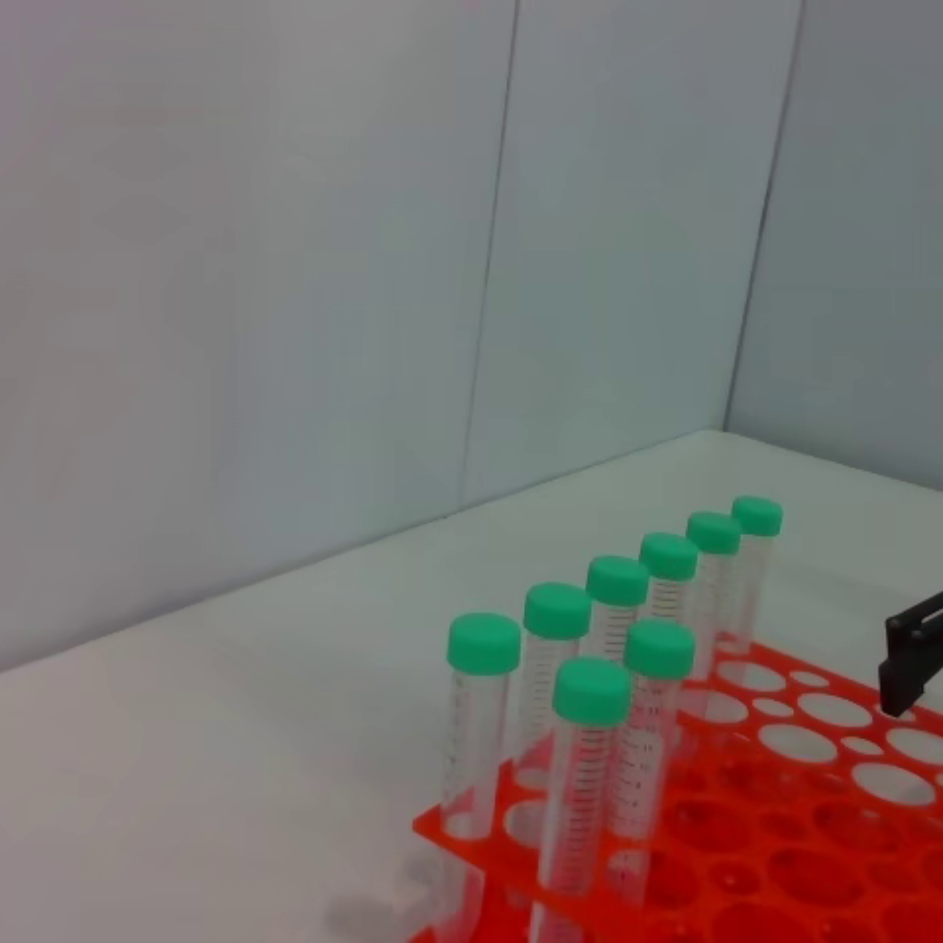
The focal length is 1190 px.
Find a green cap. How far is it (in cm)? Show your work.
Pixel: (592, 686)
Opposite edges: (554, 692), (631, 692)
Apparent size = 631 - 554 = 77 px
Actual size ≈ 2.2 cm
Depth = focal length * actual size / apparent size = 1190 * 2.2 / 77 = 34.0 cm
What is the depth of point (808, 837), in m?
0.39
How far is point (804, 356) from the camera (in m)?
1.00
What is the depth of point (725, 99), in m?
0.88
